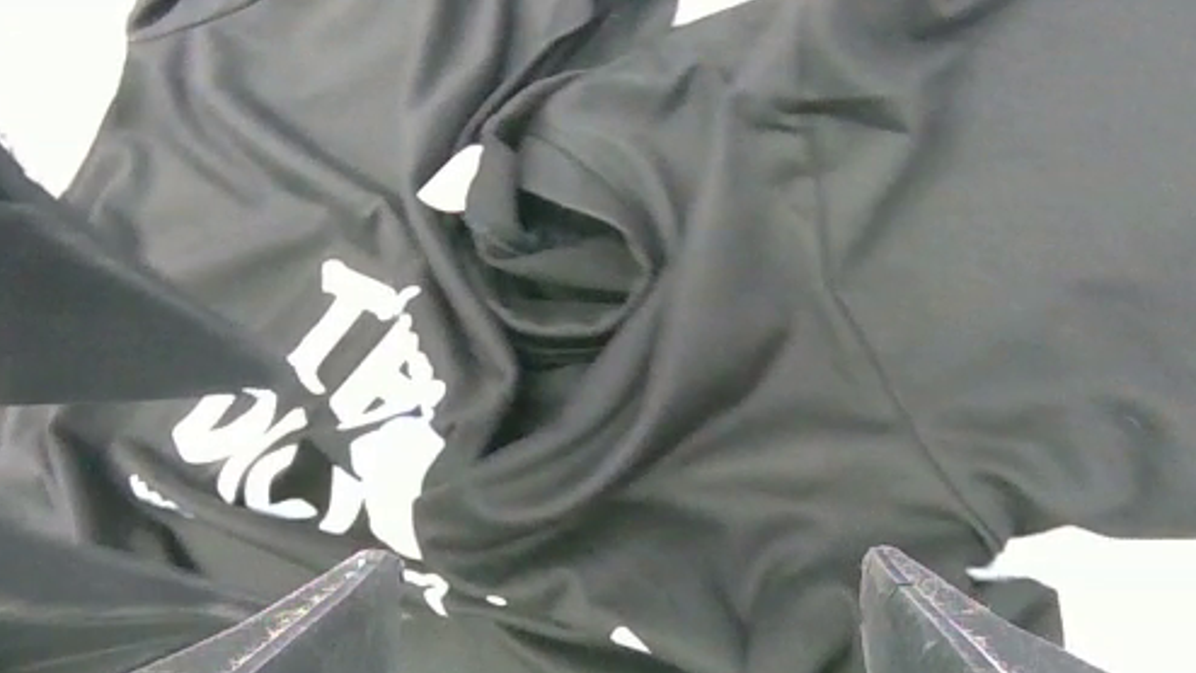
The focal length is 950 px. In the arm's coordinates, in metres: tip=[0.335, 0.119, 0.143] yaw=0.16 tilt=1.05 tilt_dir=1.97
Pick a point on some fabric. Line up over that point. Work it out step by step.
Fabric: pixel (940, 250)
Where the gripper would land: (818, 572)
Error right in the image ≈ 0.038 m
Error up in the image ≈ 0.085 m
Image right, in the arm's axes = (cos(yaw), sin(yaw)) = (cos(0.16), sin(0.16)) = (0.987, 0.159)
Image up, in the arm's axes = (-sin(yaw), cos(yaw)) = (-0.159, 0.987)
Move = error right · image right + error up · image up = 0.038 · (0.987, 0.159) + 0.085 · (-0.159, 0.987) = (0.024, 0.090) m
Goal = tip + move = (0.335, 0.119) + (0.024, 0.090) = (0.359, 0.209) m
Length of the move = √(0.024² + 0.090²) = 0.093 m
Lined up to begin with (within 0.02 m)? 0.093 ≥ 0.02, so no
